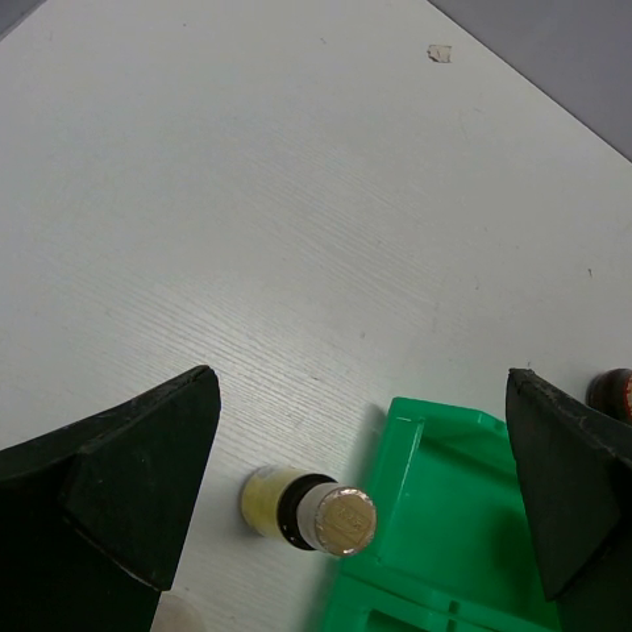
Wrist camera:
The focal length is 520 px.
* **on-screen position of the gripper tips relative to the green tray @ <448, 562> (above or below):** Above
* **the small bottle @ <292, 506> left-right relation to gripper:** Left
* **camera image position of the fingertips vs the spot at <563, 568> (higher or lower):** Higher
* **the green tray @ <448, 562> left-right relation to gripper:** Right
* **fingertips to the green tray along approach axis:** 2.1 centimeters
